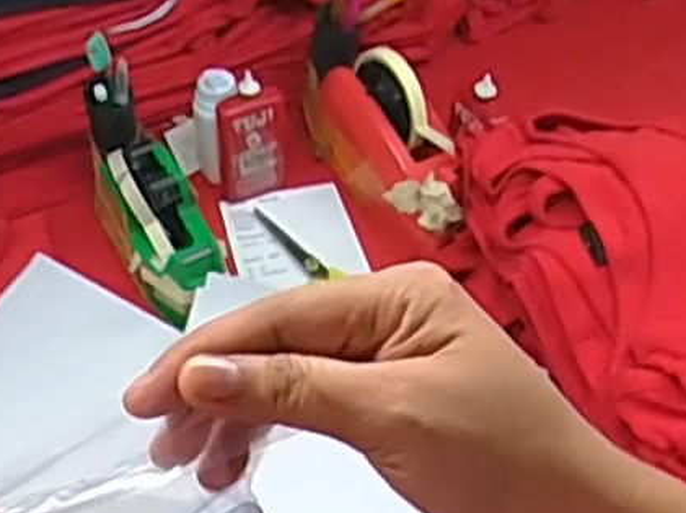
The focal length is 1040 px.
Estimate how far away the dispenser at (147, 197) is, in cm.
84.7
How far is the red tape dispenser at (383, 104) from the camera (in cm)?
88.3
